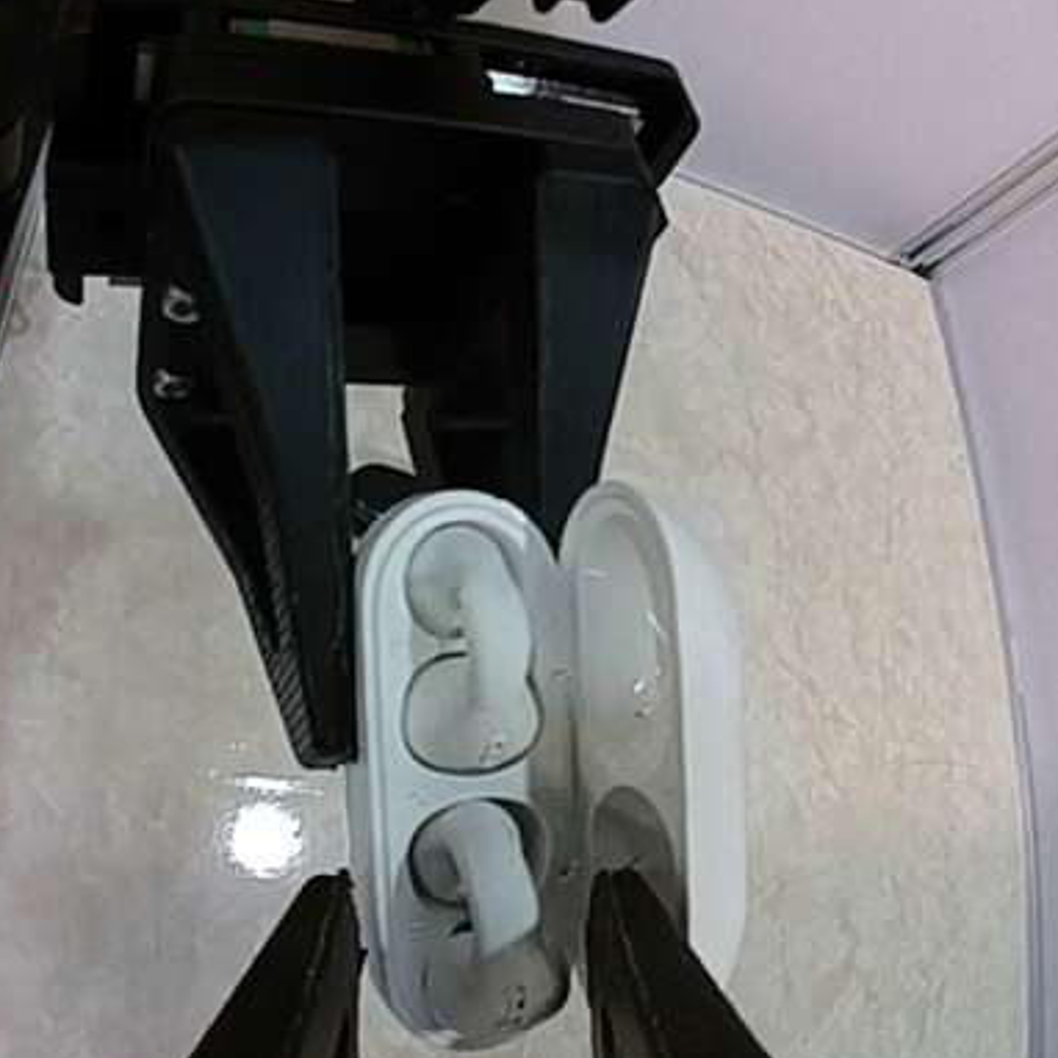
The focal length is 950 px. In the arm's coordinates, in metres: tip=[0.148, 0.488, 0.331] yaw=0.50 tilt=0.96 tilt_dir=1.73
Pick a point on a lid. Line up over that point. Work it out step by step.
Lid: at (657, 652)
Where the gripper would land: (472, 915)
Offset right in the picture ≈ 0.011 m
Offset up in the picture ≈ 0.026 m
Picture right, in the arm's axes = (cos(yaw), sin(yaw)) = (cos(0.50), sin(0.50)) = (0.878, 0.479)
Picture up, in the arm's axes = (-sin(yaw), cos(yaw)) = (-0.479, 0.878)
Move = offset right × picture right + offset up × picture up = 0.011 × (0.878, 0.479) + 0.026 × (-0.479, 0.878) = (-0.003, 0.028) m
New position = tip + move = (0.148, 0.488) + (-0.003, 0.028) = (0.145, 0.516) m
Length of the move = √((-0.003)² + 0.028²) = 0.028 m
Lined up to begin with (within 0.02 m)? 0.028 ≥ 0.02, so no
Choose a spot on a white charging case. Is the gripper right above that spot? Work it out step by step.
White charging case: at (632, 779)
Where the gripper would land: (472, 915)
Offset right in the picture ≈ 0.011 m
Offset up in the picture ≈ 0.014 m
Picture right, in the arm's axes = (cos(yaw), sin(yaw)) = (cos(0.50), sin(0.50)) = (0.878, 0.479)
Picture up, in the arm's axes = (-sin(yaw), cos(yaw)) = (-0.479, 0.878)
Move = offset right × picture right + offset up × picture up = 0.011 × (0.878, 0.479) + 0.014 × (-0.479, 0.878) = (0.003, 0.018) m
New position = tip + move = (0.148, 0.488) + (0.003, 0.018) = (0.151, 0.506) m
Length of the move = √(0.003² + 0.018²) = 0.018 m
Lined up (within 0.02 m)? 0.018 < 0.02, so yes
